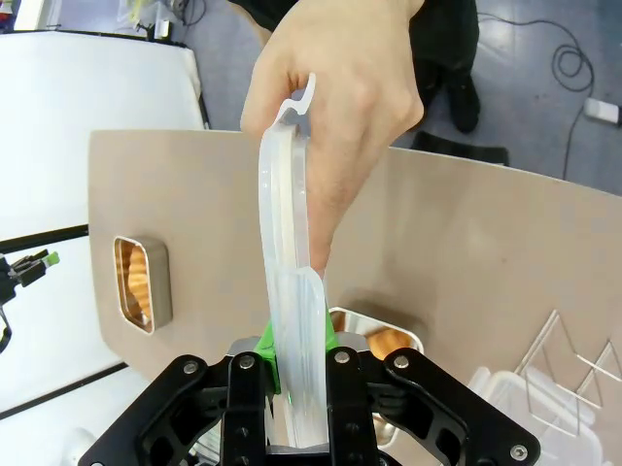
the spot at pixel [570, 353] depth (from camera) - 11.9 in
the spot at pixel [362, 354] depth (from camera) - 4.5 in
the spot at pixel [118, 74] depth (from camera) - 52.9 in
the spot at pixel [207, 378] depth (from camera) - 4.0 in
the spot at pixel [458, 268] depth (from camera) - 14.5 in
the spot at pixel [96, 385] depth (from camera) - 60.1 in
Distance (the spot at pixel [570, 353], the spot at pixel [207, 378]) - 15.0 in
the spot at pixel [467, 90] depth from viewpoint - 41.3 in
